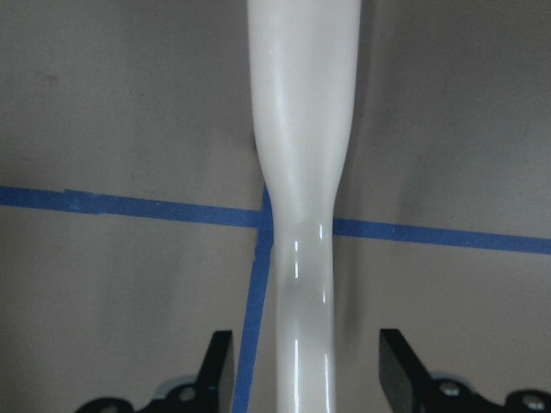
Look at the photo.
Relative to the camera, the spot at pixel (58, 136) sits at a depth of 185 millimeters.
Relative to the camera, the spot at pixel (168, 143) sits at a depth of 191 millimeters.
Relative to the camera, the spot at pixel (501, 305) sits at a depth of 249 millimeters.
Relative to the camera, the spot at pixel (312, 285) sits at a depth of 159 millimeters.
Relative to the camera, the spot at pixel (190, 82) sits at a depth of 184 millimeters.
